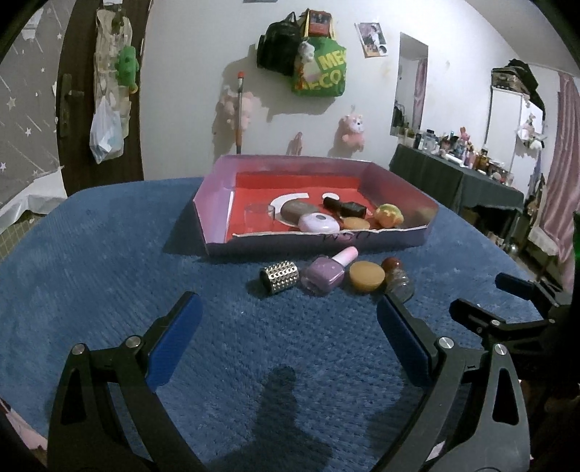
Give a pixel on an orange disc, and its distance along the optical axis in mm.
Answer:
[367,277], 209 mm

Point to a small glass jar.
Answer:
[399, 281]

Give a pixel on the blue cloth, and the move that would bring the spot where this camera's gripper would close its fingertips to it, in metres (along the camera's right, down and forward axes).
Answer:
(109, 254), offset (-0.229, -0.005, 0.088)

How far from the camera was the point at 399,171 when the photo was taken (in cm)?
148.6

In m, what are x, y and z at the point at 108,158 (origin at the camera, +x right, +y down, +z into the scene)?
(-0.807, -0.331, 0.727)

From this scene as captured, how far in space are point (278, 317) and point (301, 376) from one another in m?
0.057

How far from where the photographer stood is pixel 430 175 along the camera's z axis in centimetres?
117.2

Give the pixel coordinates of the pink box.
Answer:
(395, 241)

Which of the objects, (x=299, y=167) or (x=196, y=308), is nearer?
(x=196, y=308)

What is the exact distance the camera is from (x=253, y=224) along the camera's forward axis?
12.04 inches

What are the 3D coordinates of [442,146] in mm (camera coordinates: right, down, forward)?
(1199, -658, 1345)

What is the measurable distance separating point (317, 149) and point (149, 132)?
1144 mm

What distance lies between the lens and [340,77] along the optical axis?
1064 mm

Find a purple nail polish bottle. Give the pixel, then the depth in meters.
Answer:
(326, 277), 0.205 meters

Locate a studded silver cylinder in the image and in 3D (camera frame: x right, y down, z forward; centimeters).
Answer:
(280, 277), at (-0.7, 4.0, 19.7)

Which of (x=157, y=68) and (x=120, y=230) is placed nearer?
(x=120, y=230)

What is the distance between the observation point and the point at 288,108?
1260 millimetres

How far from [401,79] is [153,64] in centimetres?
171.1

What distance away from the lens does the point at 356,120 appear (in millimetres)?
1286

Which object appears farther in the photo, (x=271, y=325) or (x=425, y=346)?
(x=271, y=325)

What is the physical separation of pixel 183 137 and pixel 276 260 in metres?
1.345

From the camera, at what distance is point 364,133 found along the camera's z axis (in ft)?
4.649

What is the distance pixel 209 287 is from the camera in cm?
20.3
